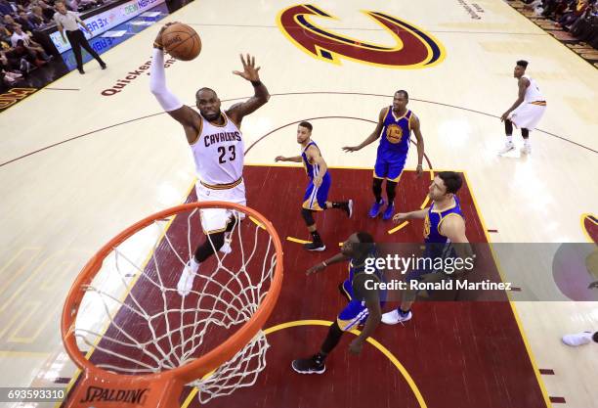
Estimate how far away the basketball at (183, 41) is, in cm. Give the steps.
Opposite edges: (161, 41), (201, 41)
Physical size ≈ 31.6 cm
Size in pixels = 201 - 161 = 40 px
Focal length ≈ 360 px
Depth = focal length * physical size / size in pixels = 360 * 31.6 / 40 = 284.4 cm
